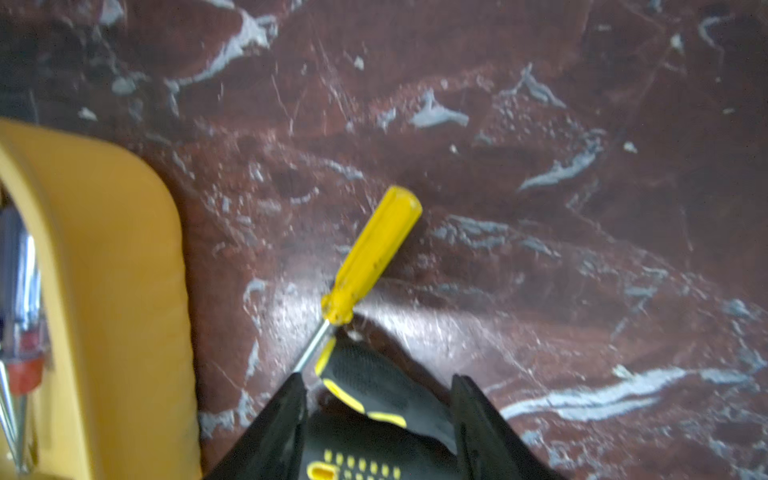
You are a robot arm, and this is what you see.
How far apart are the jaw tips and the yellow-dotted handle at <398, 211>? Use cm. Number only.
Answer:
6.4
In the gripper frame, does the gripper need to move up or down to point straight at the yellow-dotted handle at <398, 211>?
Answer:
up
